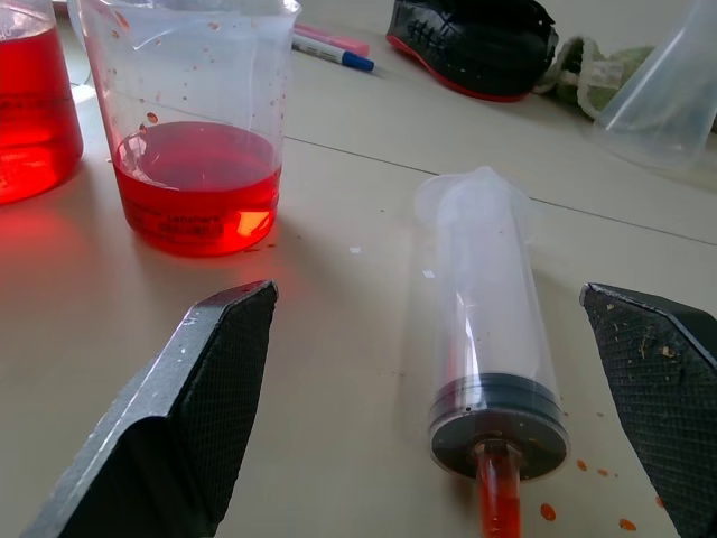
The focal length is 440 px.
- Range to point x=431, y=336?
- About 6.7 inches.
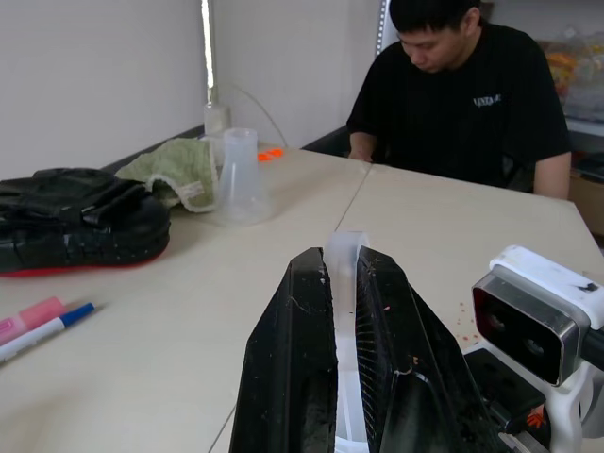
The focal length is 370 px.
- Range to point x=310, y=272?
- About 3.2 inches.
